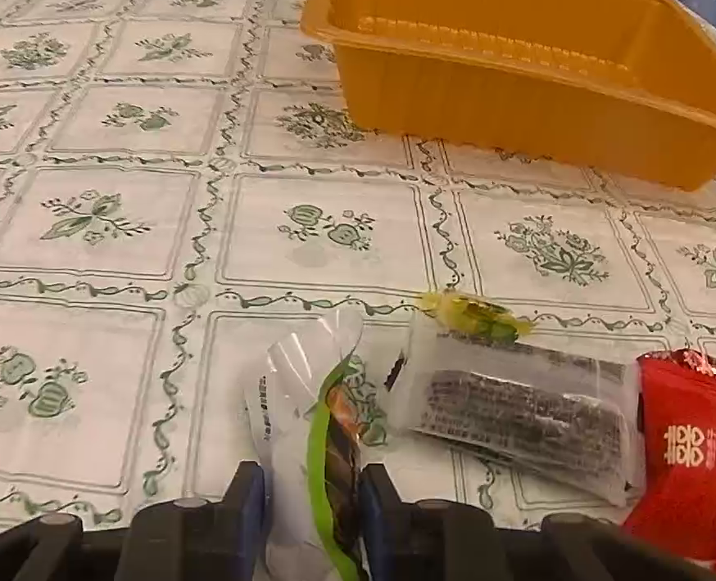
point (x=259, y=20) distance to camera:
40.3 centimeters
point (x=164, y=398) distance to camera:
18.6 centimeters
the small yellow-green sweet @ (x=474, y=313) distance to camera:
20.2 centimeters
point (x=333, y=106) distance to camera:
32.7 centimeters
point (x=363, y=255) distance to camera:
24.5 centimeters
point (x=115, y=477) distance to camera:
16.4 centimeters
